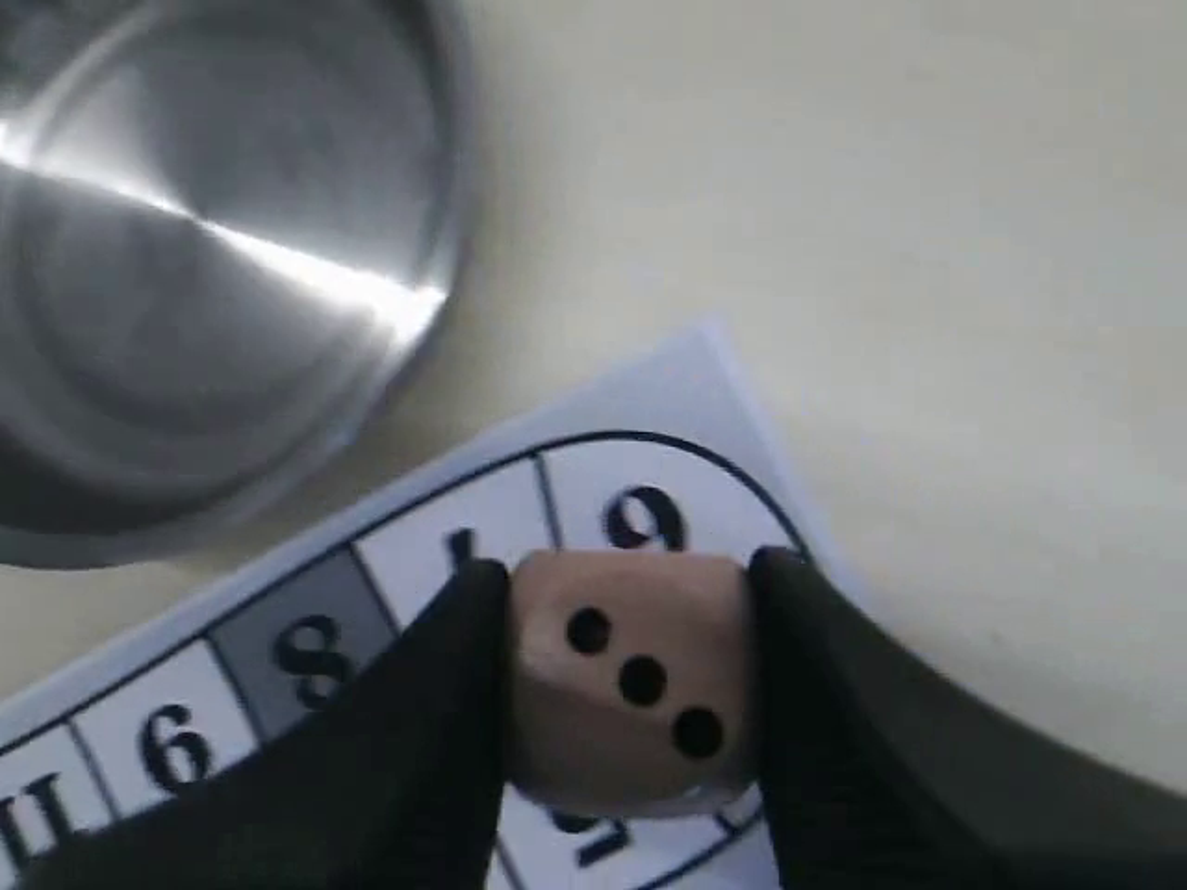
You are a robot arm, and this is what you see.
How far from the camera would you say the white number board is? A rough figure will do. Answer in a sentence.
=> The depth is 9 inches.
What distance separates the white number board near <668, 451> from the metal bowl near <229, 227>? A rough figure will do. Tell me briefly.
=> Roughly 5 inches.
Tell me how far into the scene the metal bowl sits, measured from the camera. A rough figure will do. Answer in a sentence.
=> The depth is 10 inches.
